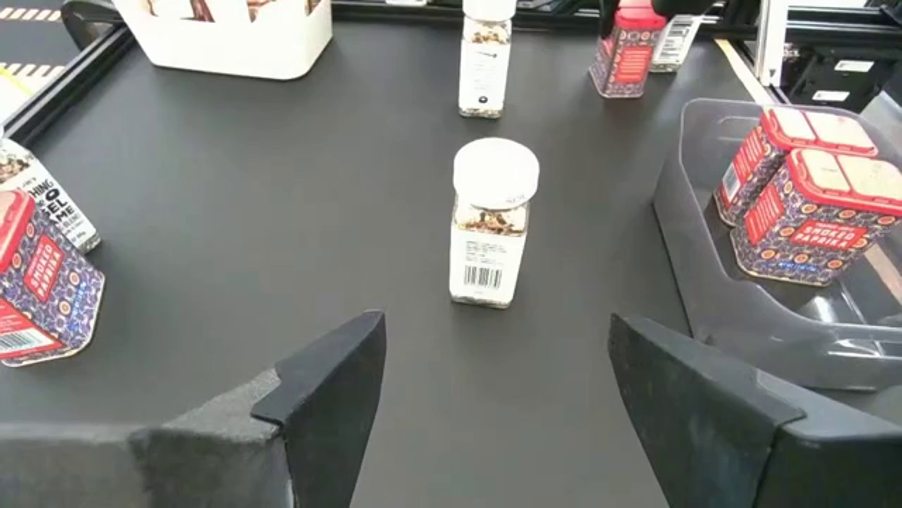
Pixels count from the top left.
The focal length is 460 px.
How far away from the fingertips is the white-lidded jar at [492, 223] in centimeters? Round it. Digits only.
14
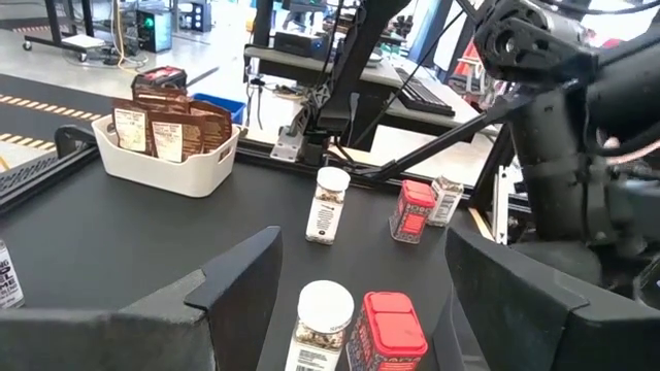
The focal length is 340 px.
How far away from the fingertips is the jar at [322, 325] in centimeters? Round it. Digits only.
17
